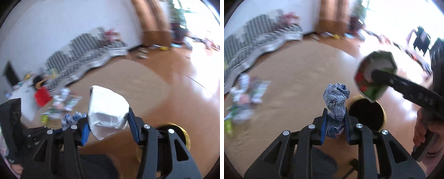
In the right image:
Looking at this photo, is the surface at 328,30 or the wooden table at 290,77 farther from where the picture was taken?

the surface at 328,30

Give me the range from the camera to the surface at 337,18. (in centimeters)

That's 143.7 centimeters.

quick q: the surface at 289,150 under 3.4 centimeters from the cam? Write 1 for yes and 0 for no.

0

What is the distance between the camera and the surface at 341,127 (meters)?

About 0.102 meters from the camera.

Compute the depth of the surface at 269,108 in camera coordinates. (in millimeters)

Maybe 209 millimeters.

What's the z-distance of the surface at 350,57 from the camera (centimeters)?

I'd say 40.8 centimeters.

